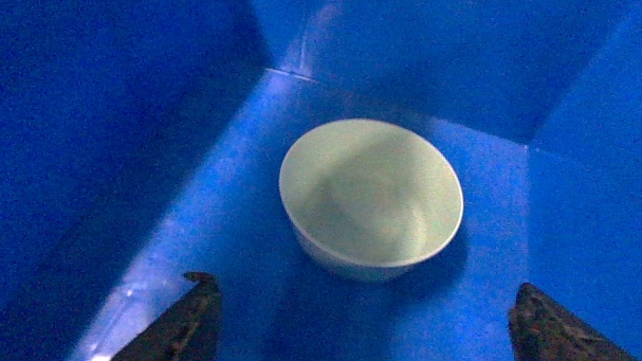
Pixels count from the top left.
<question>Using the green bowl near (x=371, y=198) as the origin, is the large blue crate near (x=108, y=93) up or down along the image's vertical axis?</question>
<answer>up</answer>
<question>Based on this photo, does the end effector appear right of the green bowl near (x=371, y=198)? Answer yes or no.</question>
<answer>no</answer>
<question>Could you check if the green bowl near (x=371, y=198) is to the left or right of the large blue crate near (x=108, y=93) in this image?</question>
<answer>right</answer>
